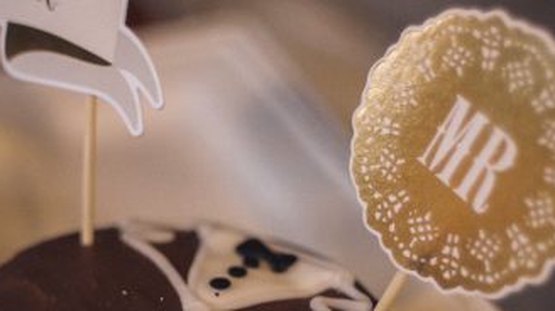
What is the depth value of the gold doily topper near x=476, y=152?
0.263m
